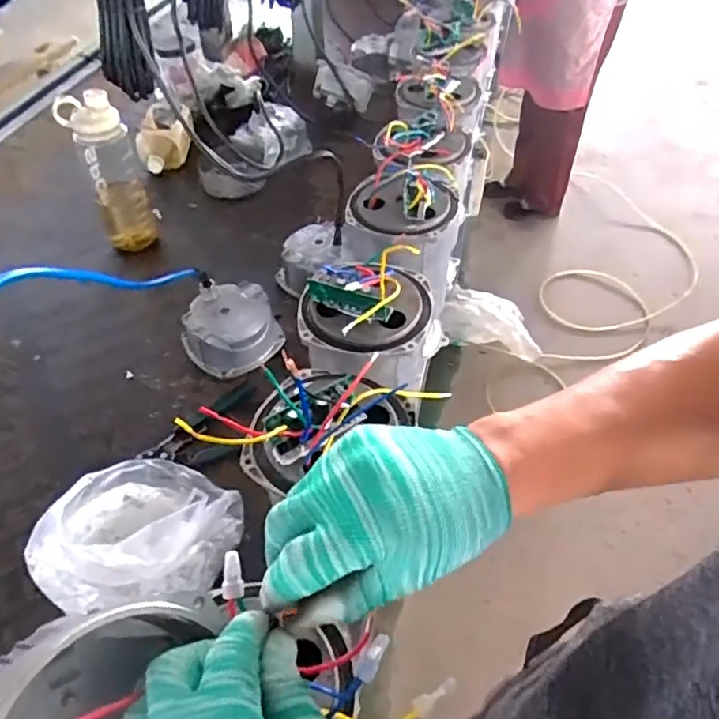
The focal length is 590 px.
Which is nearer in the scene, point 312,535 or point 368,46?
point 312,535

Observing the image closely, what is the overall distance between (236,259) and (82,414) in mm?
394

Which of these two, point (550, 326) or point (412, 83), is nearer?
point (412, 83)

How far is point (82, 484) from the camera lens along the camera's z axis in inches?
22.90

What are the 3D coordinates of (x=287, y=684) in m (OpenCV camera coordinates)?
(-0.035, 0.156, 0.283)

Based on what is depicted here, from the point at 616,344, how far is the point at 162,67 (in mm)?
1612

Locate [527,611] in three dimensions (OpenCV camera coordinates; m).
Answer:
(0.375, 0.564, 1.314)

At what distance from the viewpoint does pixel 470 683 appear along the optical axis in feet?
4.32

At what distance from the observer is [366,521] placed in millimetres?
281

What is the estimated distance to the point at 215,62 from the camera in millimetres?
1406

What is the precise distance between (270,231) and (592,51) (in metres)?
1.46

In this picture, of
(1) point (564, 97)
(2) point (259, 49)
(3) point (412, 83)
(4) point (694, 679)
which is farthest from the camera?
(1) point (564, 97)

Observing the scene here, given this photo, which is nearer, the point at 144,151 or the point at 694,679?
the point at 694,679

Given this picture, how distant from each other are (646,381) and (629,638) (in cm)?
14.9

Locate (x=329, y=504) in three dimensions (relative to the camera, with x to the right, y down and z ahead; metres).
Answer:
(-0.015, 0.072, 0.292)

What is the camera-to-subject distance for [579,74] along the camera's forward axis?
6.800 feet

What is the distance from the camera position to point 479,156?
1.54 metres

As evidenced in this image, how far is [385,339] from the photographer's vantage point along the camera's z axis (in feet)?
1.84

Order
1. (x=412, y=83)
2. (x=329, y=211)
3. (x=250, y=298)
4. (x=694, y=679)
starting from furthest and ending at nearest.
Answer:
1. (x=329, y=211)
2. (x=412, y=83)
3. (x=250, y=298)
4. (x=694, y=679)

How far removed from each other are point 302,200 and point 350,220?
492 millimetres

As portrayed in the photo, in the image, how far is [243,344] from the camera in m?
0.82

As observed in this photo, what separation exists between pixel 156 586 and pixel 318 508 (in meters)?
0.34

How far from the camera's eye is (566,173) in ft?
8.03
